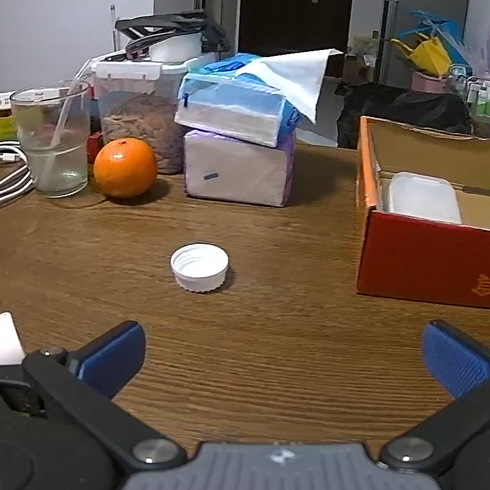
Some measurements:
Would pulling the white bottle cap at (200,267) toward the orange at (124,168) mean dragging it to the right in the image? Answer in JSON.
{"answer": "no"}
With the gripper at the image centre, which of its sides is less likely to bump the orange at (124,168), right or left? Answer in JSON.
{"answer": "right"}
